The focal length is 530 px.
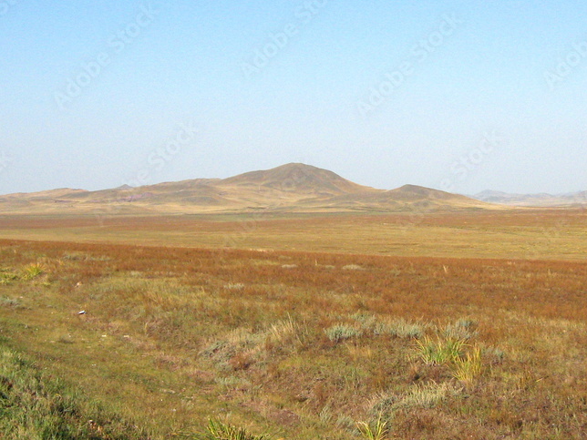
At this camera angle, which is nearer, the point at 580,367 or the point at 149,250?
the point at 580,367

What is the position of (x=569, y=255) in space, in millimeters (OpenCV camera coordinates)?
(22908, 2969, 41463)

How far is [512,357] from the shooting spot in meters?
11.1

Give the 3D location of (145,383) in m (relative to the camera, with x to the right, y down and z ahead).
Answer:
(-3.18, 3.59, 11.61)

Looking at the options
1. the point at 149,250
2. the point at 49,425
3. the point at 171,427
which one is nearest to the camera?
the point at 49,425

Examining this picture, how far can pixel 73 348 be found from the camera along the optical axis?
14.4 metres

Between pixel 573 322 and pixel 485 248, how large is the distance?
123ft

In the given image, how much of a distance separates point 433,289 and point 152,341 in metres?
11.5

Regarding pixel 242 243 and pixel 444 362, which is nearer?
pixel 444 362

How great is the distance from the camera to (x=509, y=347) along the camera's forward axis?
38.8 feet

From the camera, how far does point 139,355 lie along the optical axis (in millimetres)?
14400

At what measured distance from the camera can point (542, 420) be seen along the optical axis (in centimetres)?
833

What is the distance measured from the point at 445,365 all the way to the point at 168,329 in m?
9.15

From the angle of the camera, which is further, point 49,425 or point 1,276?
point 1,276

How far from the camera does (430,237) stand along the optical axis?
6644cm

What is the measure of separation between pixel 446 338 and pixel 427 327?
1.34m

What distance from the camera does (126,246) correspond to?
150 feet

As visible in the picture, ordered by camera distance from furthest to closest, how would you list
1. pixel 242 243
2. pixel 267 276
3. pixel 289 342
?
pixel 242 243 > pixel 267 276 > pixel 289 342

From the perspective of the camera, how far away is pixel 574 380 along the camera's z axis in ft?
31.7

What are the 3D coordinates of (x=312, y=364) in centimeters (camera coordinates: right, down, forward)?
(45, 339, 1209)

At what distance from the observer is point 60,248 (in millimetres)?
42019

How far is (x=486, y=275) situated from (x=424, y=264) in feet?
19.8

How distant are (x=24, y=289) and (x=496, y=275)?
876 inches
